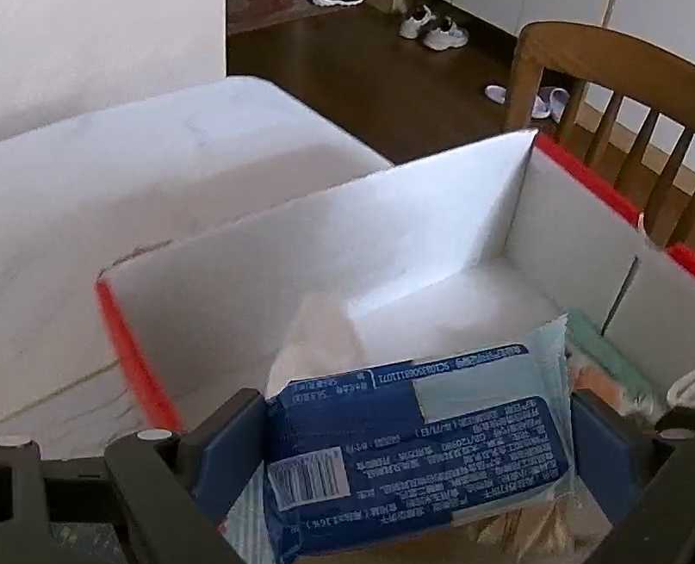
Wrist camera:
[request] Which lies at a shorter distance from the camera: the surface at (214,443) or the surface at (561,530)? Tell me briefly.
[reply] Pretty sure it's the surface at (214,443).
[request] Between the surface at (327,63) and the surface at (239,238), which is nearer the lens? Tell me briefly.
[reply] It's the surface at (239,238).
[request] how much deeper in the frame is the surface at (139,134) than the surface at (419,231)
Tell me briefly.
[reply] My estimate is 0.155 meters.
